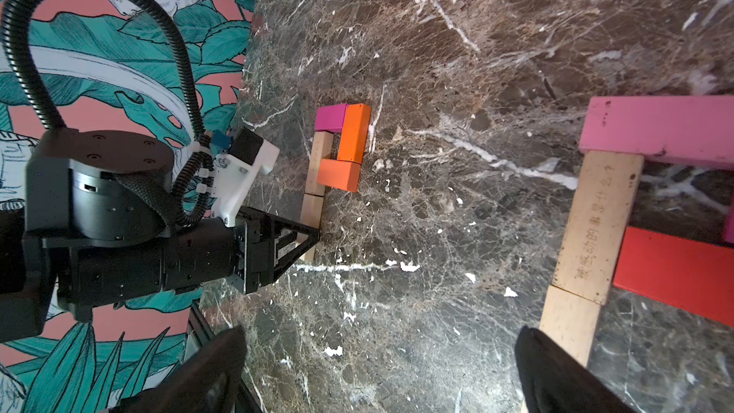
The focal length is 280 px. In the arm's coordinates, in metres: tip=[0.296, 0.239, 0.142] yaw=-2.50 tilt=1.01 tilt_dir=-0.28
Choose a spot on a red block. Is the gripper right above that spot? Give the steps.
Red block: pixel (696, 286)
Going straight down, the gripper lands at: (513, 306)
Gap right in the picture ≈ 0.084 m
Gap up in the picture ≈ 0.016 m
Picture right, in the arm's axes = (cos(yaw), sin(yaw)) = (cos(-2.50), sin(-2.50)) = (-0.801, -0.598)
Picture up, in the arm's axes = (-sin(yaw), cos(yaw)) = (0.598, -0.801)
Move = gap right × picture right + gap up × picture up = 0.084 × (-0.801, -0.598) + 0.016 × (0.598, -0.801) = (-0.058, -0.063) m
Goal = tip + move = (0.296, 0.239) + (-0.058, -0.063) = (0.238, 0.176) m
Length of the move = √((-0.058)² + (-0.063)²) = 0.086 m
Lined up (within 0.02 m)? 0.086 ≥ 0.02, so no
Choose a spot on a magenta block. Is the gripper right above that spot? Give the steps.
Magenta block: pixel (330, 115)
Going straight down, the gripper lands at: (513, 306)
Gap right in the picture ≈ -0.186 m
Gap up in the picture ≈ 0.190 m
Picture right, in the arm's axes = (cos(yaw), sin(yaw)) = (cos(-2.50), sin(-2.50)) = (-0.801, -0.598)
Picture up, in the arm's axes = (-sin(yaw), cos(yaw)) = (0.598, -0.801)
Move = gap right × picture right + gap up × picture up = -0.186 × (-0.801, -0.598) + 0.190 × (0.598, -0.801) = (0.263, -0.041) m
Goal = tip + move = (0.296, 0.239) + (0.263, -0.041) = (0.559, 0.198) m
Length of the move = √(0.263² + (-0.041)²) = 0.266 m
Lined up (within 0.02 m)? 0.266 ≥ 0.02, so no
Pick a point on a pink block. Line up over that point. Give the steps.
Pink block: pixel (693, 130)
Going straight down, the gripper lands at: (513, 306)
Gap right in the picture ≈ 0.096 m
Gap up in the picture ≈ 0.082 m
Picture right, in the arm's axes = (cos(yaw), sin(yaw)) = (cos(-2.50), sin(-2.50)) = (-0.801, -0.598)
Picture up, in the arm's axes = (-sin(yaw), cos(yaw)) = (0.598, -0.801)
Move = gap right × picture right + gap up × picture up = 0.096 × (-0.801, -0.598) + 0.082 × (0.598, -0.801) = (-0.028, -0.123) m
Goal = tip + move = (0.296, 0.239) + (-0.028, -0.123) = (0.268, 0.116) m
Length of the move = √((-0.028)² + (-0.123)²) = 0.126 m
Already lined up (within 0.02 m)? 0.126 ≥ 0.02, so no
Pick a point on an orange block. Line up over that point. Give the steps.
Orange block: pixel (357, 111)
Going straight down, the gripper lands at: (513, 306)
Gap right in the picture ≈ -0.136 m
Gap up in the picture ≈ 0.177 m
Picture right, in the arm's axes = (cos(yaw), sin(yaw)) = (cos(-2.50), sin(-2.50)) = (-0.801, -0.598)
Picture up, in the arm's axes = (-sin(yaw), cos(yaw)) = (0.598, -0.801)
Move = gap right × picture right + gap up × picture up = -0.136 × (-0.801, -0.598) + 0.177 × (0.598, -0.801) = (0.215, -0.060) m
Goal = tip + move = (0.296, 0.239) + (0.215, -0.060) = (0.511, 0.179) m
Length of the move = √(0.215² + (-0.060)²) = 0.223 m
Already lined up (within 0.02 m)? 0.223 ≥ 0.02, so no
